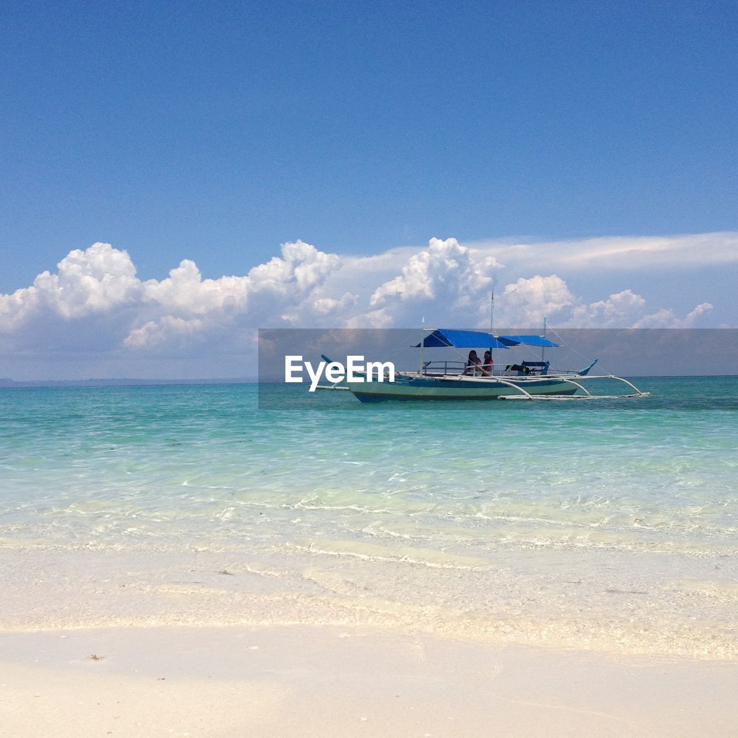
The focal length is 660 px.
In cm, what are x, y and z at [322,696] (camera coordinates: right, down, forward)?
(-24, 171, 344)

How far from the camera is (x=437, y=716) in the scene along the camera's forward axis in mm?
3229

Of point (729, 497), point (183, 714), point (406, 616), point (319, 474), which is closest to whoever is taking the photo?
point (183, 714)

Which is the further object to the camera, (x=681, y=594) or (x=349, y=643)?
(x=681, y=594)

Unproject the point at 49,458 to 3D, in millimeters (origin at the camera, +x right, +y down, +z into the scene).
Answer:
(-7461, 2079, 15414)

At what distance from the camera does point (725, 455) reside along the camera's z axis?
47.1 ft

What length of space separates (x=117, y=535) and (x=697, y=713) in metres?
6.25

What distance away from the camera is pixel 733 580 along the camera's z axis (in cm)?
559

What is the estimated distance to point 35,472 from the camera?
1305cm

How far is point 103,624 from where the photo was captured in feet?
15.1

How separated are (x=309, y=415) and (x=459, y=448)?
17283 mm

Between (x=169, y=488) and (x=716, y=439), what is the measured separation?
14.7 m

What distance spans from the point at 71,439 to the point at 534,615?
18820 millimetres

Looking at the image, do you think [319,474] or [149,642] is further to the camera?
[319,474]

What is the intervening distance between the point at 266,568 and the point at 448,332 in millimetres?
34113

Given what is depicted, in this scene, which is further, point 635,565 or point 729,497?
point 729,497

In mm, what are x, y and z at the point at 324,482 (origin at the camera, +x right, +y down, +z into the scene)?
(-741, 1914, 11102)

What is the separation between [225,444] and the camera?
59.4ft

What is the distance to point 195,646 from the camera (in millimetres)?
4164

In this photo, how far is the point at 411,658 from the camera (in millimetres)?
3971

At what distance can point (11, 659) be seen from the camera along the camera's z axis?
12.9 ft

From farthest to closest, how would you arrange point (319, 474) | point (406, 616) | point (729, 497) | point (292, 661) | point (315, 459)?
point (315, 459) → point (319, 474) → point (729, 497) → point (406, 616) → point (292, 661)

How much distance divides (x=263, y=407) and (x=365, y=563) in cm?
3930
